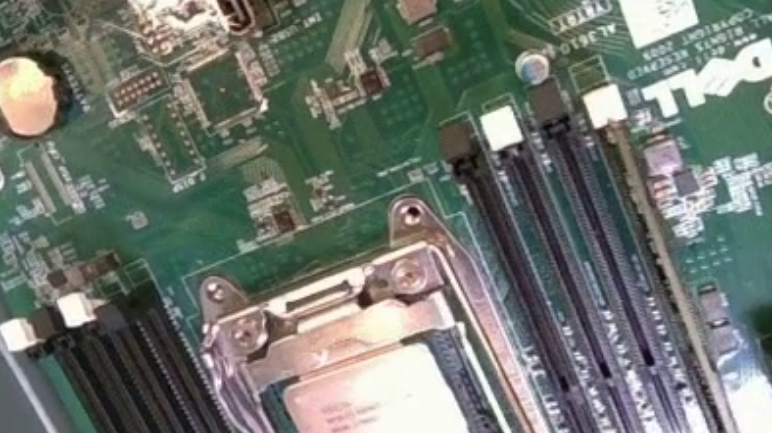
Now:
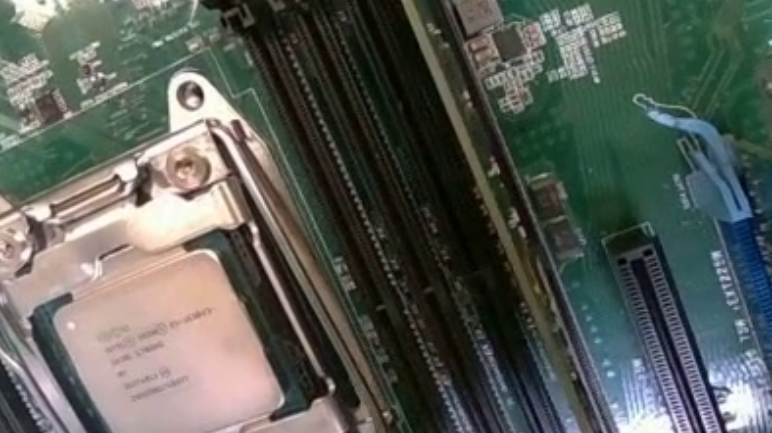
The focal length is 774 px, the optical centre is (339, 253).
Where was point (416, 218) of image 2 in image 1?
[600, 320]
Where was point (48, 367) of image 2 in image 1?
[274, 432]
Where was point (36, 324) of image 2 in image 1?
[265, 398]
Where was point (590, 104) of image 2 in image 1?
[753, 232]
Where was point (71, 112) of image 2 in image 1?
[303, 225]
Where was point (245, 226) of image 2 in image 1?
[455, 326]
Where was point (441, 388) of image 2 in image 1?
out of view
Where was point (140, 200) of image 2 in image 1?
[363, 302]
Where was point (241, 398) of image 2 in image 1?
out of view
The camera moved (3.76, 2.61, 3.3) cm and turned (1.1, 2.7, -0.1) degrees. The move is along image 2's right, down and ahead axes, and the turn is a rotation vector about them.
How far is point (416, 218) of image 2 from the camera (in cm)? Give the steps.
Same point in image 1: (600, 320)
Lens distortion: small
Corrected for the turn = (600, 320) rotated by (-1.1, -2.7, 0.1) degrees = (560, 334)
Disparity in x = 560 - 416 = 144 px
Pixels from centre = 560 - 339 = 221 px
Depth = (focal length * move right - pixels from centre * move ahead) / disparity = (774 * 3.76 - 221 * 3.3) / 144 = (2910.24 - 729.3) / 144 = 2180.94 / 144 = 15.1 cm
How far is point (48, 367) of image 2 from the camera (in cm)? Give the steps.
Same point in image 1: (274, 432)
Lens distortion: small
Corrected for the turn = (274, 432) rotated by (-1.1, -2.7, 0.1) degrees = (236, 449)
Disparity in x = 236 - 48 = 188 px
Pixels from centre = 236 - 339 = -103 px
Depth = (focal length * move right - pixels from centre * move ahead) / disparity = (774 * 3.76 - (-103) * 3.3) / 188 = (2910.24 - (-339.9)) / 188 = 3250.14 / 188 = 17.3 cm
